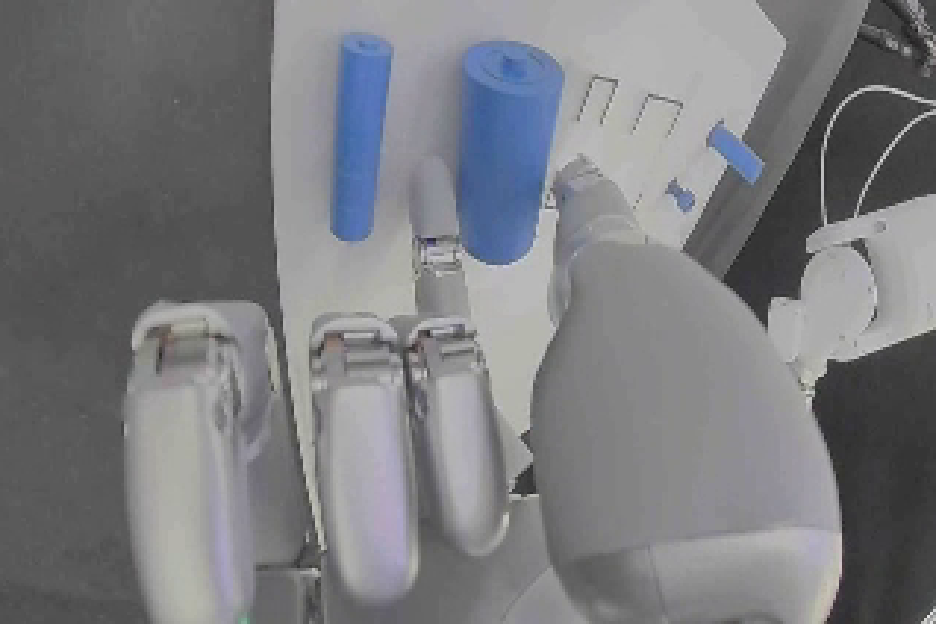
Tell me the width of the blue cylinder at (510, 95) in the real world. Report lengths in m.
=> 0.029 m
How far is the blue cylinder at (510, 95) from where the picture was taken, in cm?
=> 11.1 cm
